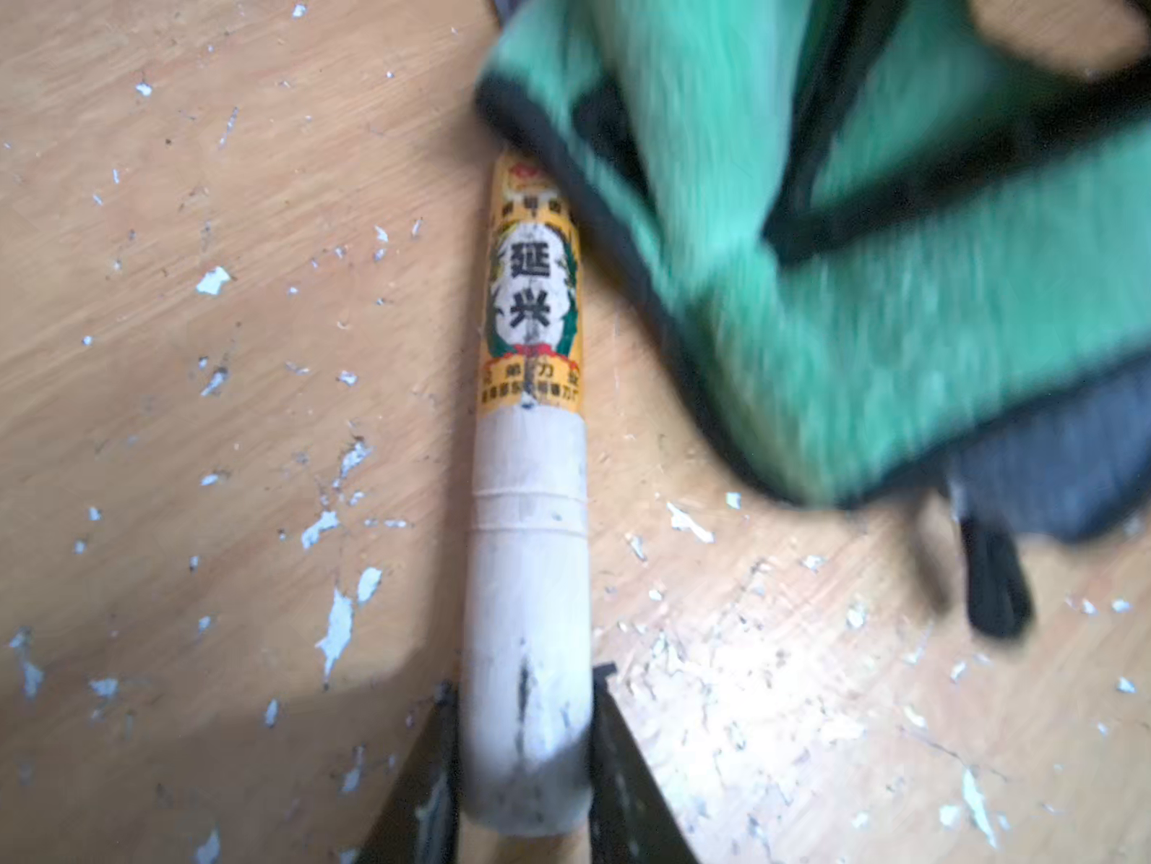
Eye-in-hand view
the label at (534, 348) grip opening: 2.1 cm
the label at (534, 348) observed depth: 10.3 cm
